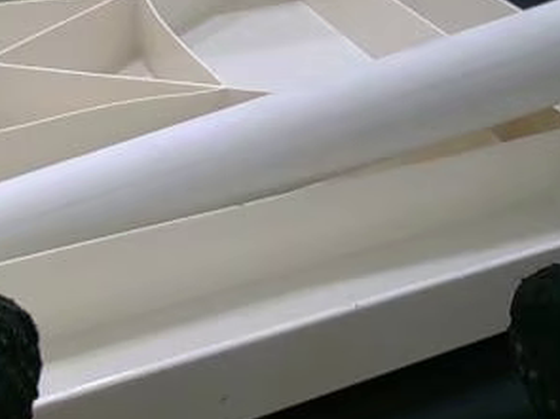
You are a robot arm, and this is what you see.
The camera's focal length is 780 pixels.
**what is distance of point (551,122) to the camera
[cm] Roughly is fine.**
The depth is 28 cm.

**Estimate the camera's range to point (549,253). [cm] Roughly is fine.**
Estimated at 20 cm.

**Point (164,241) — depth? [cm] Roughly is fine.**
It's roughly 21 cm from the lens.

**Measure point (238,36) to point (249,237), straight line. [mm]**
Roughly 166 mm.

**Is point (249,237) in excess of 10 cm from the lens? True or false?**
true

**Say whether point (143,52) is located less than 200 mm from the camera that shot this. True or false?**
false

